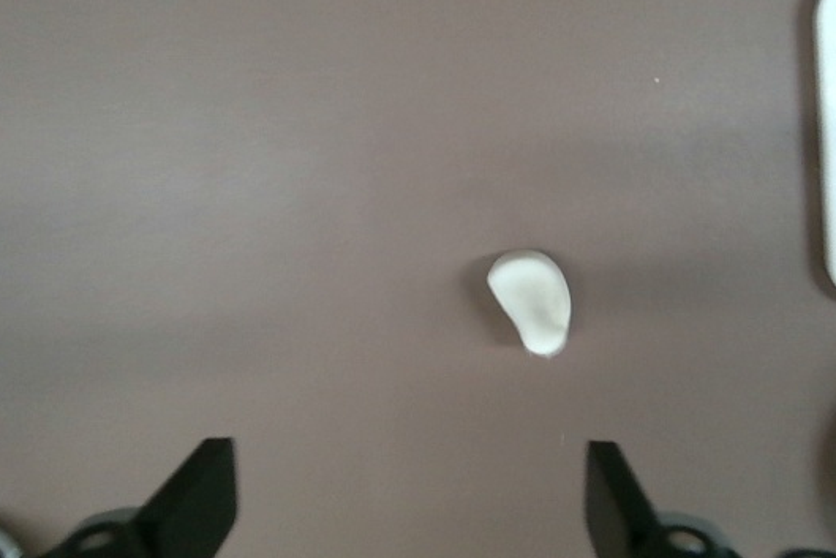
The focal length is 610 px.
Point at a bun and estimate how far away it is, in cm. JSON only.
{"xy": [531, 302], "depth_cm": 37.1}
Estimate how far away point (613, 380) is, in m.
0.414
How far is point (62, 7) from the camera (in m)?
0.374
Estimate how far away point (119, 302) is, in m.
0.397
